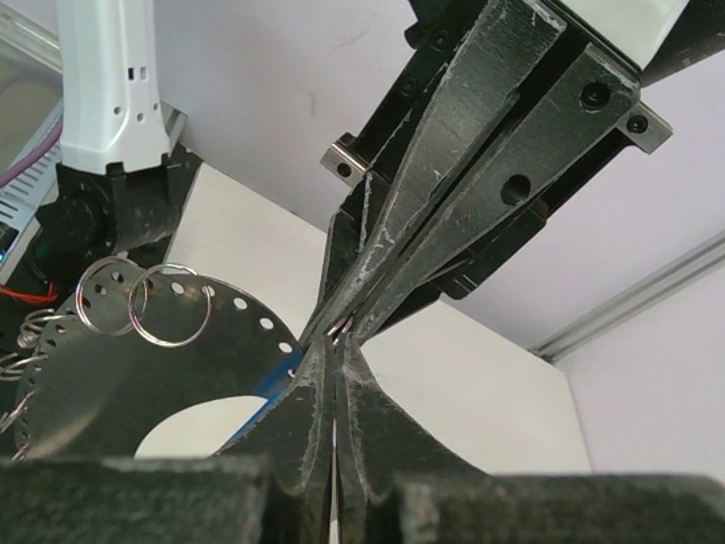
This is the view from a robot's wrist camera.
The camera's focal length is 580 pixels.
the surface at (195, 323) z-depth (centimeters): 15.5
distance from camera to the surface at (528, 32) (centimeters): 16.2
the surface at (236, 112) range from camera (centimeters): 73.4
